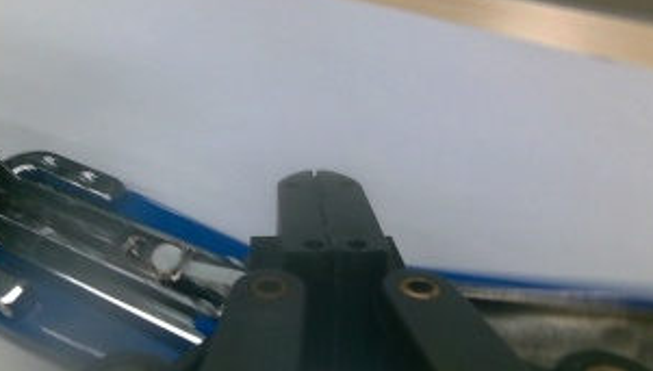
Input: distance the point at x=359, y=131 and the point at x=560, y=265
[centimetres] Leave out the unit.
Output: 9.0
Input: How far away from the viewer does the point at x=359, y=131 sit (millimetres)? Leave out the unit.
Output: 206
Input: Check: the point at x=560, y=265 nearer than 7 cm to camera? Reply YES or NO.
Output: NO
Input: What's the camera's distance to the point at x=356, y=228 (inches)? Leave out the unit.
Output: 3.3
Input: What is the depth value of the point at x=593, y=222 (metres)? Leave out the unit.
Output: 0.182
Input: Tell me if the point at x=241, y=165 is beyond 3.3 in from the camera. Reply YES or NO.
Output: YES
